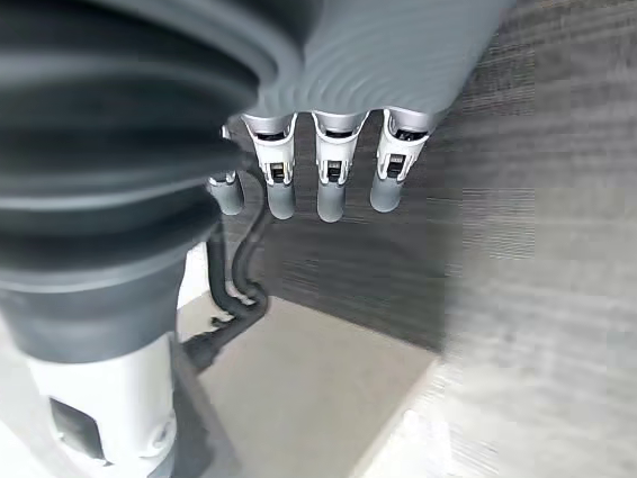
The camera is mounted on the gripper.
What's the range from the camera to point (421, 135)?
(A) 6.6cm (B) 14.6cm
B
What is the distance between the camera and point (319, 77)?
(A) 3.2cm (B) 7.1cm (C) 4.8cm
B
need distance point (337, 178) to point (172, 418)
(A) 46.7cm (B) 14.1cm (C) 21.1cm (D) 31.4cm
B
